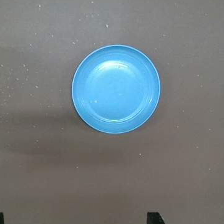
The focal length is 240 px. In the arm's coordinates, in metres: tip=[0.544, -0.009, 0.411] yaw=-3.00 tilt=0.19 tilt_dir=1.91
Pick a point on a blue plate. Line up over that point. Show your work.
Blue plate: at (115, 89)
Where the gripper would land: (79, 104)
Gap right in the image: about 0.083 m
Gap up in the image: about 0.032 m
Image right, in the arm's axes = (cos(yaw), sin(yaw)) = (cos(-3.00), sin(-3.00)) = (-0.990, -0.141)
Image up, in the arm's axes = (-sin(yaw), cos(yaw)) = (0.141, -0.990)
Move = gap right * image right + gap up * image up = 0.083 * (-0.990, -0.141) + 0.032 * (0.141, -0.990) = (-0.078, -0.043) m
Target = tip + move = (0.544, -0.009) + (-0.078, -0.043) = (0.466, -0.052) m
Length of the move = sqrt((-0.078)^2 + (-0.043)^2) = 0.089 m
Lined up before the move (within 0.02 m)? 0.089 >= 0.02, so no
